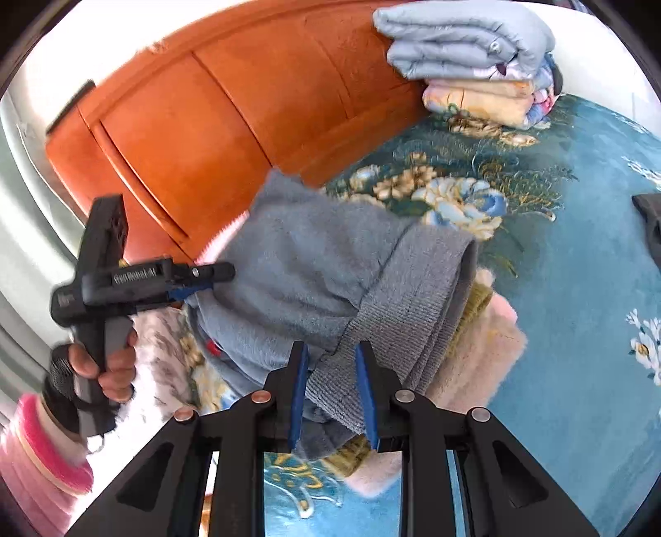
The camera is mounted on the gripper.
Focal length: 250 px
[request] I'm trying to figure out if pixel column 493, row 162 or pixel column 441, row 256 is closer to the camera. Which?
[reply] Pixel column 441, row 256.
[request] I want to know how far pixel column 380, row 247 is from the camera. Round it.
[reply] Around 14 centimeters.
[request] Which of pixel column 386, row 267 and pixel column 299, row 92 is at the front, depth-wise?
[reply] Pixel column 386, row 267.
